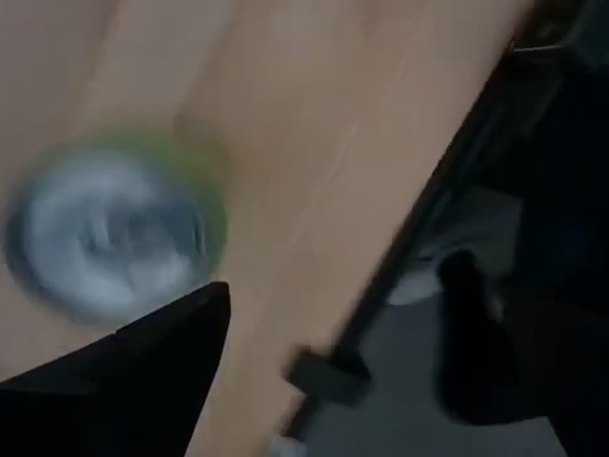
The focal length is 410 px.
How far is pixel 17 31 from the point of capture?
0.211 m

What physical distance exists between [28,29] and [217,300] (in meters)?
0.198

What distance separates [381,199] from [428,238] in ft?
0.140

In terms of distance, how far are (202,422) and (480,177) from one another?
0.247 m

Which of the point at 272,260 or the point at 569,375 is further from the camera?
the point at 272,260

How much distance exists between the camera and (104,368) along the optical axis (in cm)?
6.4

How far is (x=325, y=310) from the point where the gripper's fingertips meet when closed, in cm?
17.0

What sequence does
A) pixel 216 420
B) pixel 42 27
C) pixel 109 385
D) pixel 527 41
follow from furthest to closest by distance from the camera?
pixel 216 420 → pixel 527 41 → pixel 42 27 → pixel 109 385

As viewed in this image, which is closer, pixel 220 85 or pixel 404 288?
pixel 220 85

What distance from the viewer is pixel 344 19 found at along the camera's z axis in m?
0.233

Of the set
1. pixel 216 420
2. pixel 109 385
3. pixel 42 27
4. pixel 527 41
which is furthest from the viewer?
pixel 216 420

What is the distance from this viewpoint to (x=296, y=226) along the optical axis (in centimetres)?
25.8

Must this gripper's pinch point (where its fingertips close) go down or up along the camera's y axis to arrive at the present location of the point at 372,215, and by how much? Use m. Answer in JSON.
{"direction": "up", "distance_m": 0.029}

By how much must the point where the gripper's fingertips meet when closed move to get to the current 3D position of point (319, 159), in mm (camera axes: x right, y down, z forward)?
(-9, -62, 142)

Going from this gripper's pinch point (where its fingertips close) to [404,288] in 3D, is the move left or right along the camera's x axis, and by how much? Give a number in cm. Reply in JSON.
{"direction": "right", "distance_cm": 5.1}

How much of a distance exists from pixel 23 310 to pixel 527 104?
322mm

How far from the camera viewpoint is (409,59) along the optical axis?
24.4 centimetres

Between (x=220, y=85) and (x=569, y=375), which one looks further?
(x=220, y=85)

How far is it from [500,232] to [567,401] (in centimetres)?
21.1

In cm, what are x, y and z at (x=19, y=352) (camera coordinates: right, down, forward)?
(-16.5, 7.2, 24.9)

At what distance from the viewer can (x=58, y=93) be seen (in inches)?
8.65

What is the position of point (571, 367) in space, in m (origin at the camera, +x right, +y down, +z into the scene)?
(0.053, 0.028, 0.077)

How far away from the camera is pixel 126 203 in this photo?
0.782ft

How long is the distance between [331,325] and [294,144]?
123 mm

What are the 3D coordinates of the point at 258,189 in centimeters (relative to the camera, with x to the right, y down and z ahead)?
(-2.7, -2.3, 24.8)

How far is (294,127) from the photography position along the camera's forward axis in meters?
0.243

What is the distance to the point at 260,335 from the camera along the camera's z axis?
0.272 metres
